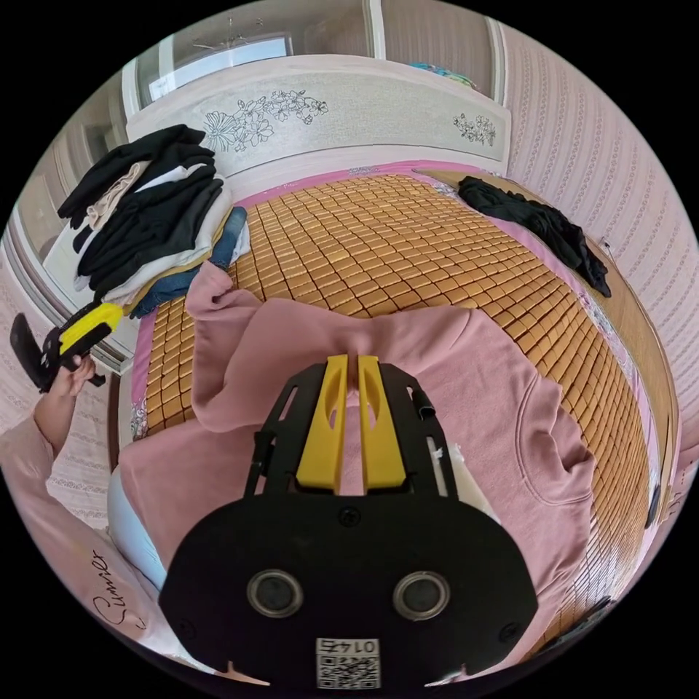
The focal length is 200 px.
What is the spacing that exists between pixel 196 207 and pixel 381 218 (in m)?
0.409

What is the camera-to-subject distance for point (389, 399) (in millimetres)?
86

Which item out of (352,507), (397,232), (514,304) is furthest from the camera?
(397,232)

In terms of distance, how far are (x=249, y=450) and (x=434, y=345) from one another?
242mm

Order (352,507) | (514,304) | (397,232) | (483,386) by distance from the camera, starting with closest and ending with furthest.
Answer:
(352,507), (483,386), (514,304), (397,232)

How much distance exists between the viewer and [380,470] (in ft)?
0.198

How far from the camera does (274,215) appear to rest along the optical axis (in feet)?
1.553

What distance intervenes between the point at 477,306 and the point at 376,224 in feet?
0.979

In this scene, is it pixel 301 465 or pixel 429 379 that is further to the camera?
pixel 429 379

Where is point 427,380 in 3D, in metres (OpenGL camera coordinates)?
(0.089, -0.028, -0.225)

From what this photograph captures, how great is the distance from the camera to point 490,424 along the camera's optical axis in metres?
0.196

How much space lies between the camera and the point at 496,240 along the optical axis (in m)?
0.398

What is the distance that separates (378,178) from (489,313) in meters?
0.697

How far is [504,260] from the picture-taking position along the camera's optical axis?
0.360m

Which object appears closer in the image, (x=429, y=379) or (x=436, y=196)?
(x=429, y=379)

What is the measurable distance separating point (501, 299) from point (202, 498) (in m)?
0.536

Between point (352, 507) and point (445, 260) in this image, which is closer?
point (352, 507)

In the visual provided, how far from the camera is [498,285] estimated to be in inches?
12.44

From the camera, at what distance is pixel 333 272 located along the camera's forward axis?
0.339 meters

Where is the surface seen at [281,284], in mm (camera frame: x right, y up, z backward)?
(-120, 124, -331)

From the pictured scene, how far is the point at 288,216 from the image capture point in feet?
1.513

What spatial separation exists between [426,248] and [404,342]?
264mm

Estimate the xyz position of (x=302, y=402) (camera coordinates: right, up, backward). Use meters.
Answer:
(-0.021, -0.020, -0.085)
